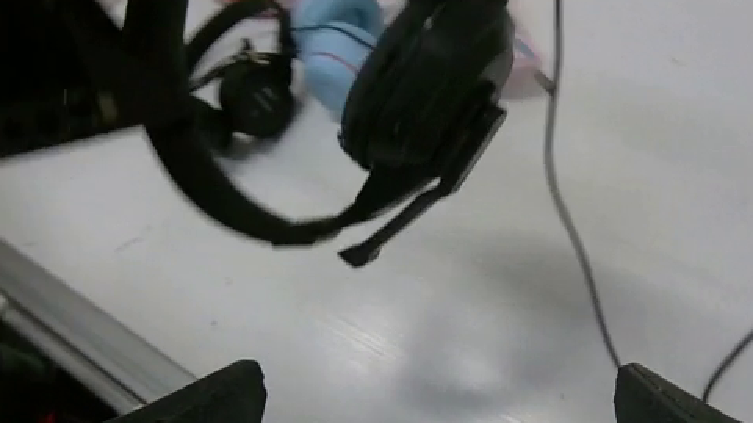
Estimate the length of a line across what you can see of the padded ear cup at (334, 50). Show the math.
Actual size ≈ 7.0 cm
Opposite edges: (314, 96), (347, 23)
Size in the image = √((347 - 314)² + (96 - 23)²) = 80 px
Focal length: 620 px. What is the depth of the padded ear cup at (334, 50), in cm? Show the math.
Distance = focal length · actual size / size in the image = 620 · 7.0 / 80 = 54.2 cm
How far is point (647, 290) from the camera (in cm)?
46.6
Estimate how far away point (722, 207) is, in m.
0.48
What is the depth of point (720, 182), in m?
0.49
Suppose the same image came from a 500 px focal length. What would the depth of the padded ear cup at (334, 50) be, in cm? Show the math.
Distance = focal length · actual size / size in the image = 500 · 7.0 / 80 = 43.8 cm
